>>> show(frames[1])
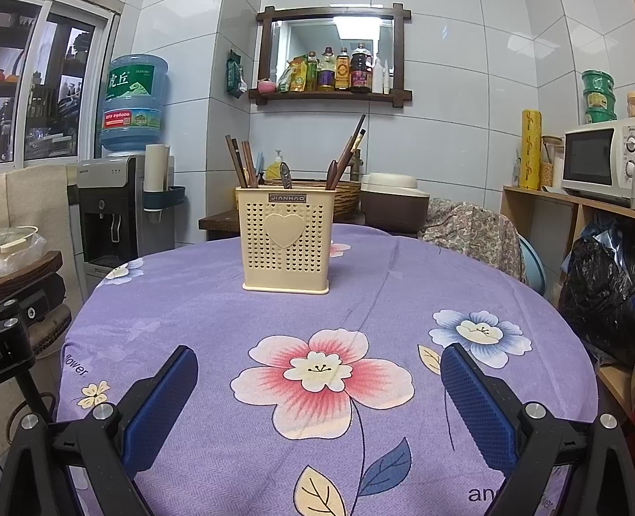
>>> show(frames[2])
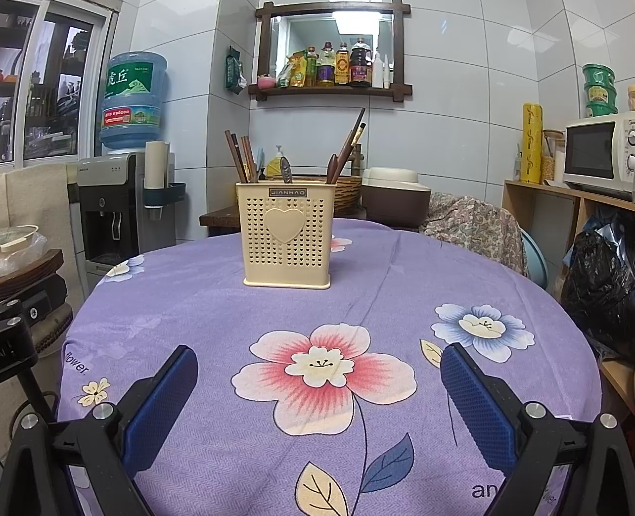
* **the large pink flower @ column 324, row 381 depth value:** 257 millimeters.
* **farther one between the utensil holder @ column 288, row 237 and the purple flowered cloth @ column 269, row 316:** The utensil holder.
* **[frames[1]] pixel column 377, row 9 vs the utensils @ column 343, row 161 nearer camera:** The utensils @ column 343, row 161.
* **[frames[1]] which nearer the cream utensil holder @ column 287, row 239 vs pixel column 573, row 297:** The cream utensil holder @ column 287, row 239.
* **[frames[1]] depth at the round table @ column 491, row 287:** 492 millimeters.
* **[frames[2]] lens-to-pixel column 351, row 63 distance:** 1150 millimeters.
